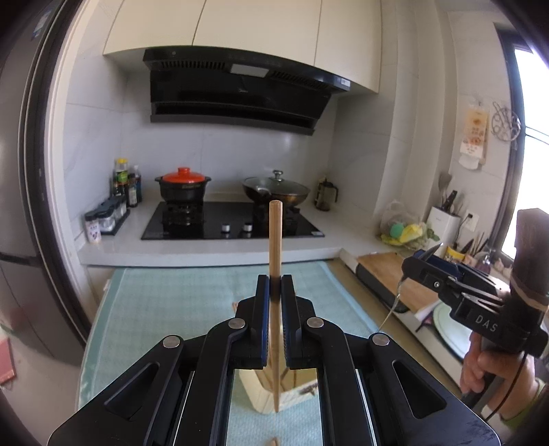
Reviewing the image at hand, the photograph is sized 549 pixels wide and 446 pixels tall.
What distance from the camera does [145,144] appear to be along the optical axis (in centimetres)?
91.5

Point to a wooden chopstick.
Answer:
(275, 240)

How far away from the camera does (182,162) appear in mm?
1031

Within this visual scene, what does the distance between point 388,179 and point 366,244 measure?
1.083 ft

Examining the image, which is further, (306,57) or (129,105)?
(129,105)

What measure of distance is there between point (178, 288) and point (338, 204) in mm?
971

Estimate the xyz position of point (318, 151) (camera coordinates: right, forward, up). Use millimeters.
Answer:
(287, 1244, 473)

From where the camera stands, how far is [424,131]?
0.759 metres

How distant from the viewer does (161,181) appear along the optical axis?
761 mm

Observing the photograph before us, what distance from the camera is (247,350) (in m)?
0.068

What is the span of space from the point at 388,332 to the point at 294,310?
586 mm

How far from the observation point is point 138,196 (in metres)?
0.952

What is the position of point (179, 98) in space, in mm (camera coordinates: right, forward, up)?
(-425, 768, 586)

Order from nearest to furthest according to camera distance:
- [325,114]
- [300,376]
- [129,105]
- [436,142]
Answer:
[300,376] → [436,142] → [129,105] → [325,114]

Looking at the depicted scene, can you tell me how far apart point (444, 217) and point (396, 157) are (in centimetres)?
36.5

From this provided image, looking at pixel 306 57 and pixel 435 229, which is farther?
pixel 435 229

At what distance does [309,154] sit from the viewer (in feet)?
4.054

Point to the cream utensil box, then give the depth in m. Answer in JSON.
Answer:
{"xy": [254, 387], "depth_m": 0.275}

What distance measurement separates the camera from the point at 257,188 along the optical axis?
855 mm
